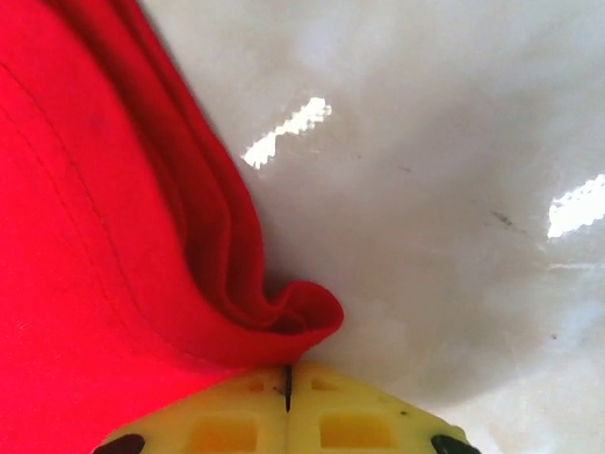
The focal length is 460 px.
Question: Report the depth value at the surface at (175, 84).
Answer: 7.4 cm.

Question: Nearer to camera: the surface at (159, 386), or the surface at (397, 20)?
Answer: The surface at (397, 20).

Question: In the actual world, the surface at (159, 386) is how far from the surface at (78, 33)?
Answer: 7.0 cm.

Question: I want to know how far the surface at (196, 373) is from the camera.
Answer: 9.2 cm.

